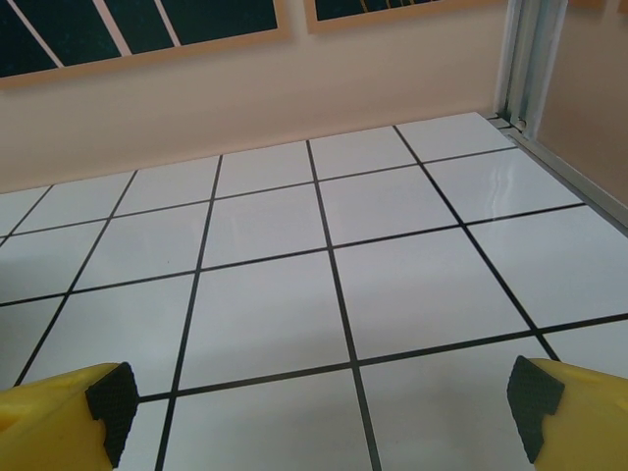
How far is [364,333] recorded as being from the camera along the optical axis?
0.739ft

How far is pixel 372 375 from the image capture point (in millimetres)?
204

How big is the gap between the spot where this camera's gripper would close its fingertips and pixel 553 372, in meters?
0.05

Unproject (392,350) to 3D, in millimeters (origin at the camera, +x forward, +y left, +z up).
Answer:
(213, -43, -61)

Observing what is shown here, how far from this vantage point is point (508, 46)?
44.1 centimetres

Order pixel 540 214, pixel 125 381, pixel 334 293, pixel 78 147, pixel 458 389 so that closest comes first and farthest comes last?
pixel 125 381 < pixel 458 389 < pixel 334 293 < pixel 540 214 < pixel 78 147

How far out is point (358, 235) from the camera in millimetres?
296

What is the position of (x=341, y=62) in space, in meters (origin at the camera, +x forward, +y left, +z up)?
(0.436, -0.032, 0.200)

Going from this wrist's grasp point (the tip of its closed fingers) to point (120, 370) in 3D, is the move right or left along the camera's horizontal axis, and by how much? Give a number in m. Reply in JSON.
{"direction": "left", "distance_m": 0.046}

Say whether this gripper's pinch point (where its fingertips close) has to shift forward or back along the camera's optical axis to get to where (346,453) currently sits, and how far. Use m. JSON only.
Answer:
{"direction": "forward", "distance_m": 0.081}

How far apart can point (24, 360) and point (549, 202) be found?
0.38m

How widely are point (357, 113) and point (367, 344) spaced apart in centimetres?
33.1

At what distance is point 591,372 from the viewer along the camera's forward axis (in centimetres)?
8.0

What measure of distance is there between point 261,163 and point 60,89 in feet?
0.79

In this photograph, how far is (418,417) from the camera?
0.600ft

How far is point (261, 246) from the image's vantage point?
0.30 metres

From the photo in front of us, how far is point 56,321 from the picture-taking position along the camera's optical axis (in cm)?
26.9

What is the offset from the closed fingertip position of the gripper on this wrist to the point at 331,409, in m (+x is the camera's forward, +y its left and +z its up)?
(0.099, -0.007, -0.050)

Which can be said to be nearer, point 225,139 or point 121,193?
point 121,193

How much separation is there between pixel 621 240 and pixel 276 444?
0.25m

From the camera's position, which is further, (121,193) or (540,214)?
(121,193)

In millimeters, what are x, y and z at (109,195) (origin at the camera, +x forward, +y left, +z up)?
(407, 216, 46)

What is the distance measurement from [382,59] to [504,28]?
0.465ft

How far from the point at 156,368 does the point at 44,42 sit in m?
0.38

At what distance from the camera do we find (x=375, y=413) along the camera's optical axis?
0.613 feet

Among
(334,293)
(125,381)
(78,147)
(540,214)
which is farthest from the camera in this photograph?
(78,147)

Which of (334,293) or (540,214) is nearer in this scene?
(334,293)
